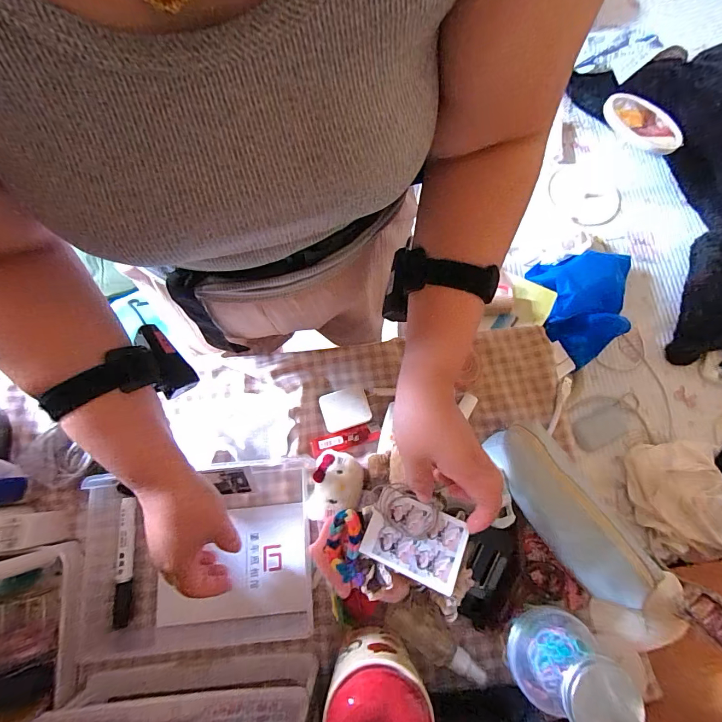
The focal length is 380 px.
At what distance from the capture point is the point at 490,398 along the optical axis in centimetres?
49.1

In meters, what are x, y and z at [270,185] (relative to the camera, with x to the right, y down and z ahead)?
(-0.049, -0.095, 0.207)

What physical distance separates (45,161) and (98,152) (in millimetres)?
26

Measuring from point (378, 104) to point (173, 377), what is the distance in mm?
284

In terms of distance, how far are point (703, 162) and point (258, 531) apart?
125.0cm

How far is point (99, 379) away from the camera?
0.293m

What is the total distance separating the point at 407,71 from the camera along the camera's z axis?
0.198 meters

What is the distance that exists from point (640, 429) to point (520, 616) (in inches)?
22.84

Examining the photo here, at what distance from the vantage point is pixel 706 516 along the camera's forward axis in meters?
0.716

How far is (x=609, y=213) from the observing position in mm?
954

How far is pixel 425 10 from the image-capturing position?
170 mm

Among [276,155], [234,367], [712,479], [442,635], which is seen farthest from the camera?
[712,479]

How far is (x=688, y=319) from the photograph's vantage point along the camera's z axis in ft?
2.843

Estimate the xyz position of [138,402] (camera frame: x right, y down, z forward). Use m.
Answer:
(-0.181, 0.034, 0.311)

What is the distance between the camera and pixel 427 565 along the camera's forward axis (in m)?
0.348

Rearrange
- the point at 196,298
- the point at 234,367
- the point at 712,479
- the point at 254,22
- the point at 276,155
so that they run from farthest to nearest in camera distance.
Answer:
1. the point at 712,479
2. the point at 234,367
3. the point at 196,298
4. the point at 276,155
5. the point at 254,22

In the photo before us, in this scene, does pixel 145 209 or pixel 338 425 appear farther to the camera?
pixel 338 425

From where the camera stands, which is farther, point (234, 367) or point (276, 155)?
point (234, 367)

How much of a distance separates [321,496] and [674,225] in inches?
42.51

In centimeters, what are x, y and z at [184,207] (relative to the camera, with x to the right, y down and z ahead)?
(-9.3, -8.1, 20.2)

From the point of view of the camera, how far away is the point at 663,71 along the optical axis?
3.170ft

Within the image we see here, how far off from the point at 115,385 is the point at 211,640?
298mm

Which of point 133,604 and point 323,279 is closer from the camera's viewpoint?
point 323,279
